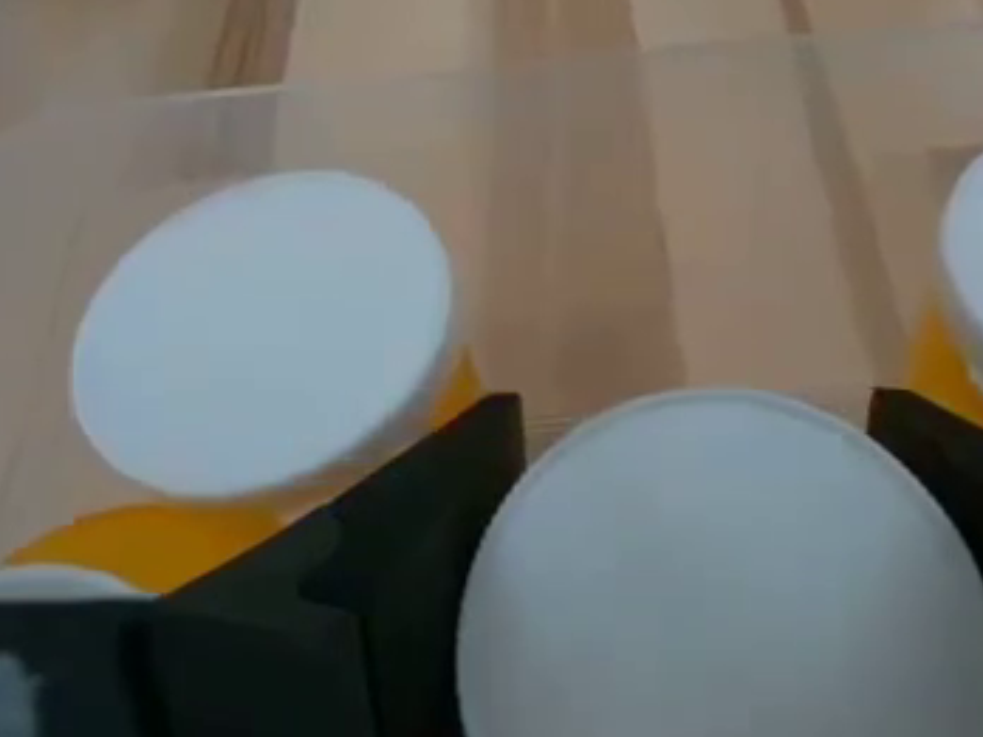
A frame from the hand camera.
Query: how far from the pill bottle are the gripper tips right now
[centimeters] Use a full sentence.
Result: From the fingertips, the distance to the pill bottle comes to 4.2 cm.
